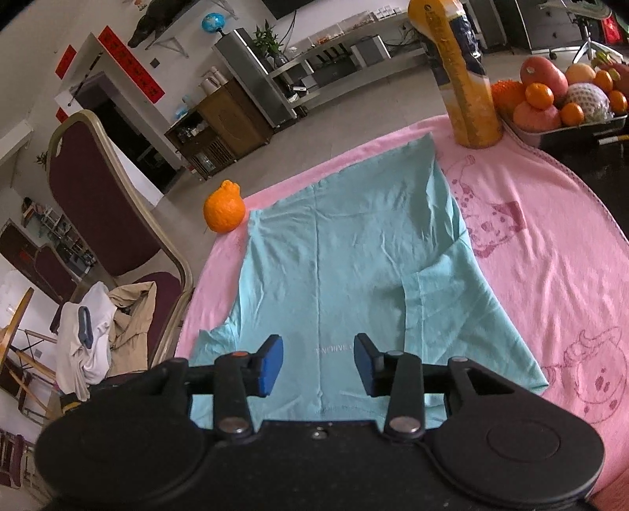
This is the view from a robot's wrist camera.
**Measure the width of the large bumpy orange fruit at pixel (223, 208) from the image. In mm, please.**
99 millimetres

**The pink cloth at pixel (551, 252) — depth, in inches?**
9.6 inches

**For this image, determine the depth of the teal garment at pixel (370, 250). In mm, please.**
384 millimetres

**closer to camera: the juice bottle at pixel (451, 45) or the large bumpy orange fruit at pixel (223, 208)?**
the juice bottle

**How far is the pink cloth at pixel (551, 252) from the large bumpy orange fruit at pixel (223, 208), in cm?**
58.9 centimetres

